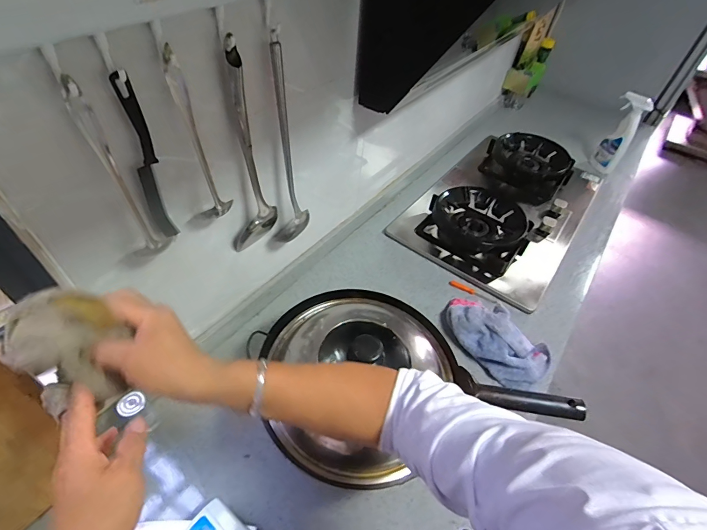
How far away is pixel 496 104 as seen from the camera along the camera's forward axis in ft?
5.141

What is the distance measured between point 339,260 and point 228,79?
1.743 ft

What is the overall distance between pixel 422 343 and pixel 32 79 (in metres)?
0.611

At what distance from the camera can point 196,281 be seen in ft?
2.094

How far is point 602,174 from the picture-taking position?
4.237 feet

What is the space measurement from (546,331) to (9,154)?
0.951 m

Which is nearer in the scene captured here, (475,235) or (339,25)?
(339,25)

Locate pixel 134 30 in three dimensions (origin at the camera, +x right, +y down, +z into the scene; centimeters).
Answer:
(-22.4, -24.1, 38.0)

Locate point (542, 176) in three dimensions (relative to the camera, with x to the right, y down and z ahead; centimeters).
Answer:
(59.8, -28.0, 117.3)

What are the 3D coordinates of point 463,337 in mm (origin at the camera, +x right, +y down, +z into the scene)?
(234, 153, 785)

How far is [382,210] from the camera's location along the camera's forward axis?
109.4cm

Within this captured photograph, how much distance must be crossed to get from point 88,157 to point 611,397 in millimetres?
1757

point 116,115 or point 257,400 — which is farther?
point 116,115

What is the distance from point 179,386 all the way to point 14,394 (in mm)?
321

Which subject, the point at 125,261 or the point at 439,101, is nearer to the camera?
the point at 125,261

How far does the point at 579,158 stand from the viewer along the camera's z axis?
1.359m

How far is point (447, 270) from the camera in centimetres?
94.7

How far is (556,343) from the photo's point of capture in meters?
0.834

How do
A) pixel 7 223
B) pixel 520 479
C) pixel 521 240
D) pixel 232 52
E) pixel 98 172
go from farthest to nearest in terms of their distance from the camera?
pixel 521 240 > pixel 232 52 > pixel 98 172 > pixel 7 223 > pixel 520 479

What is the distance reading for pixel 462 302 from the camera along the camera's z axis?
84.7 centimetres

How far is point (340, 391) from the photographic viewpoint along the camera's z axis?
363 mm

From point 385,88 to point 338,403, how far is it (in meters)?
0.587

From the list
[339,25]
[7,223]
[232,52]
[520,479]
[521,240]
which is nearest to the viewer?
[520,479]
